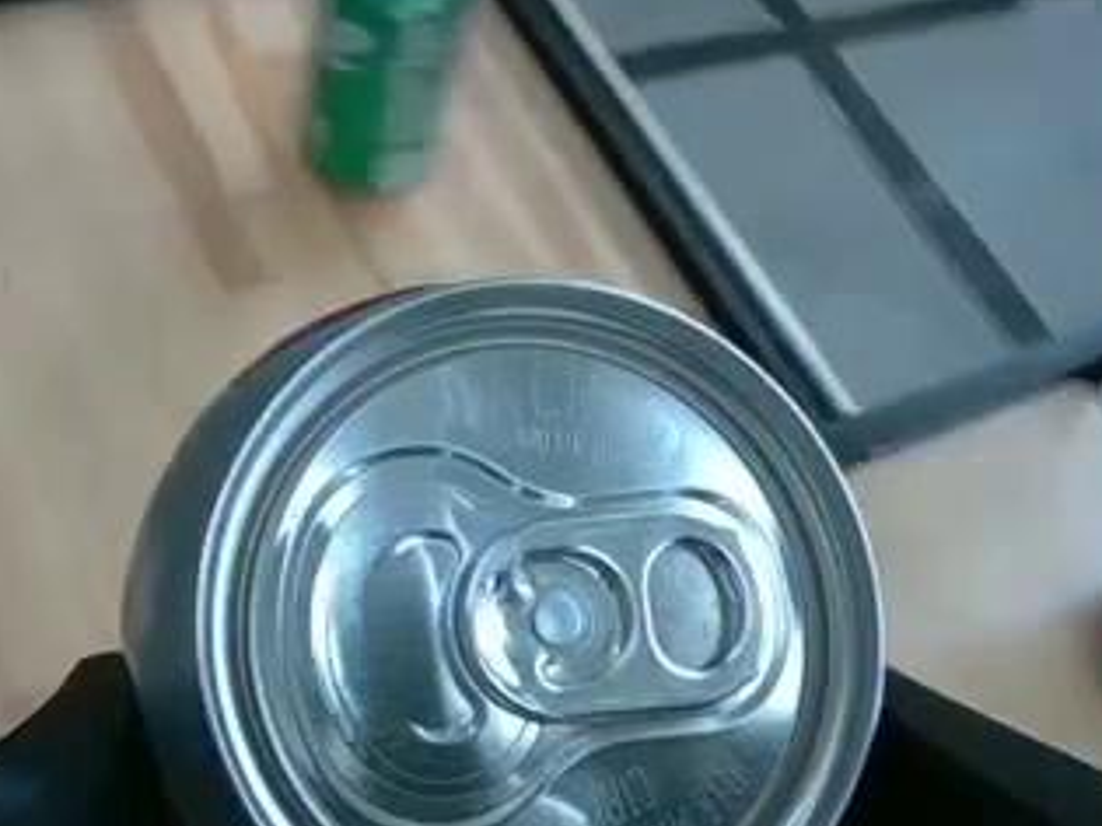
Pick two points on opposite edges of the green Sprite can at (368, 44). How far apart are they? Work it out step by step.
Physical size: about 5.8 cm
Endpoints: (318, 39), (457, 53)
Size in the image = sqrt((457 - 318)^2 + (53 - 39)^2) = 140 px
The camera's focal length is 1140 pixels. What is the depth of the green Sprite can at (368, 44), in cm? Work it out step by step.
Distance from the camera = focal length * physical size / size in the image = 1140 * 5.8 / 140 = 47.2 cm
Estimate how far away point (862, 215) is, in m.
1.774
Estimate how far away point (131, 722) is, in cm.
8.9
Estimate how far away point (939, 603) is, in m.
0.313
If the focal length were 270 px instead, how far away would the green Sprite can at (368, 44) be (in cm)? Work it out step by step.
Distance from the camera = focal length * physical size / size in the image = 270 * 5.8 / 140 = 11.2 cm
